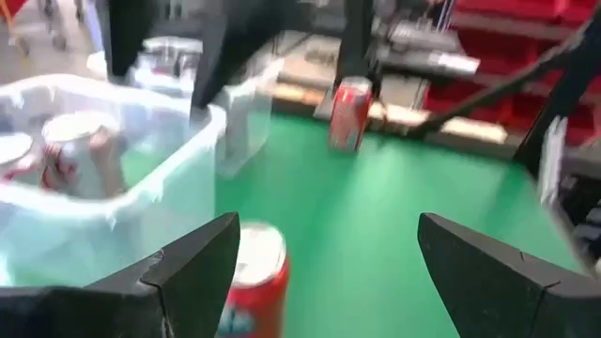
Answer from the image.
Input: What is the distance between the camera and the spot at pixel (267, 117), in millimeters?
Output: Looks like 546 mm.
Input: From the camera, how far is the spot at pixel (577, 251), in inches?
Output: 16.8 in or so.
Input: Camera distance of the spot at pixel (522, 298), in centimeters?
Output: Somewhere near 6.3 cm.
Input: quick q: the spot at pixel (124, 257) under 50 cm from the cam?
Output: Yes
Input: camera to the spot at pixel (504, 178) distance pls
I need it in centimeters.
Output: About 56.5 cm.
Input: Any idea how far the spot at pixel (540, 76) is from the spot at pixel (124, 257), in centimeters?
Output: I get 66.9 cm.
